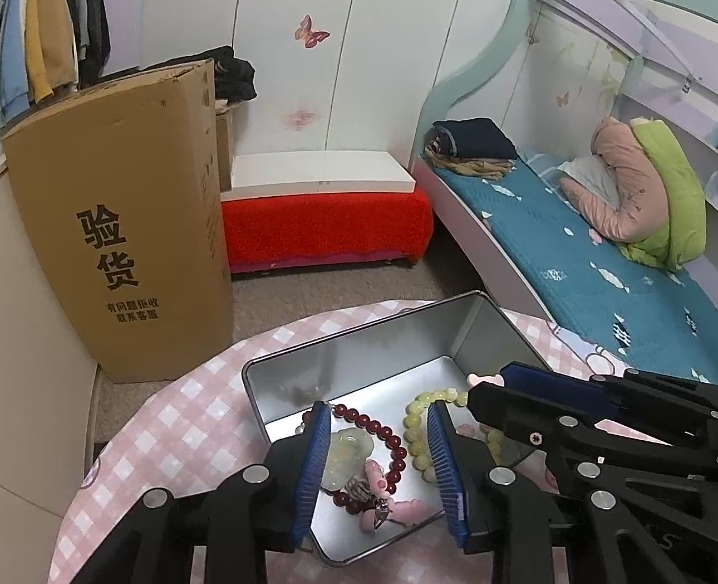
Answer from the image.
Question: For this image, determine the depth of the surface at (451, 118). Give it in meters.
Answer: Looks like 1.343 meters.

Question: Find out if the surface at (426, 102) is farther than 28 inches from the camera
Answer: yes

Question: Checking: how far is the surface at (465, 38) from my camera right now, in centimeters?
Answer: About 108.6 centimeters from the camera.

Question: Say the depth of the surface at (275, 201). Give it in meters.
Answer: It's about 1.075 meters away.

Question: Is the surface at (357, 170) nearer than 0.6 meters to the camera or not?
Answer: no

